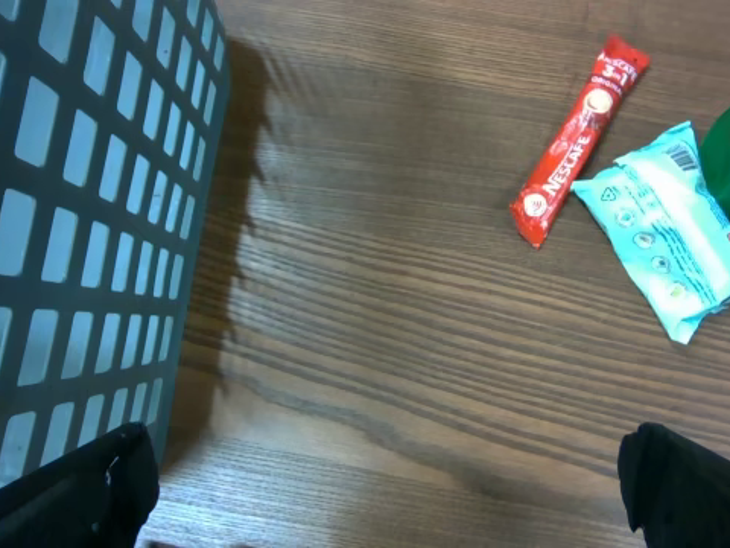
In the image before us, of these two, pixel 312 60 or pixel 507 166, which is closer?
pixel 507 166

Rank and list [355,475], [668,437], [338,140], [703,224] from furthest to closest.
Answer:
1. [338,140]
2. [355,475]
3. [703,224]
4. [668,437]

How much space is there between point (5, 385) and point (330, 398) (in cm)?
19.6

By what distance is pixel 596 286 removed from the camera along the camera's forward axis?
31.9 cm

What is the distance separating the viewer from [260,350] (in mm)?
339

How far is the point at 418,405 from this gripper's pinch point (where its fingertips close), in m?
0.236

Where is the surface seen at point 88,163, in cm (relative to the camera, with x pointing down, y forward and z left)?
(-4.2, 19.2, 10.4)

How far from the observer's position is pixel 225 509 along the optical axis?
12.97 inches

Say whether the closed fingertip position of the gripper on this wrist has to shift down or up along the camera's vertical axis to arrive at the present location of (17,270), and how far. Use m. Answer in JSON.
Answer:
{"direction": "up", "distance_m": 0.035}

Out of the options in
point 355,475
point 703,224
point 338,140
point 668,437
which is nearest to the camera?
point 668,437

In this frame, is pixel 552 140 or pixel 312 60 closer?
pixel 552 140

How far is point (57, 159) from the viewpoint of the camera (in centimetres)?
17.4

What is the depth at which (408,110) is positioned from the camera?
1.144 feet

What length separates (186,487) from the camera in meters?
0.334

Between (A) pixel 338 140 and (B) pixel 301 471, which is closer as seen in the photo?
(B) pixel 301 471

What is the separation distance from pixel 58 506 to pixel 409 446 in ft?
0.890

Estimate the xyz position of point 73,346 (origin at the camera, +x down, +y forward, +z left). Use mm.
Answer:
(28, 199, 114)

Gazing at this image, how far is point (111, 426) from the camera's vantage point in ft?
0.779

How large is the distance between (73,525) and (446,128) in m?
0.319

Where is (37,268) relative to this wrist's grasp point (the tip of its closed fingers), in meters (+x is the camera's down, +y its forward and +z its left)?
(-0.036, 0.076, 0.115)

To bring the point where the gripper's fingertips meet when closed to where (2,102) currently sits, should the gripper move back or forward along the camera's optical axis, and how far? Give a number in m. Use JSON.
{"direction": "forward", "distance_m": 0.052}

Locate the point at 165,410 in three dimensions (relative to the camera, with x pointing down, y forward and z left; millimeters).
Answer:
(85, 315, 125)

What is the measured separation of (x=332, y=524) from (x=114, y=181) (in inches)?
9.57

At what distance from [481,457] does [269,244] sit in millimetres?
201

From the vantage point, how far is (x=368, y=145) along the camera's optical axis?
0.349 metres

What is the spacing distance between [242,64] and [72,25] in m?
0.207

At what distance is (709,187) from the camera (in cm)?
28.3
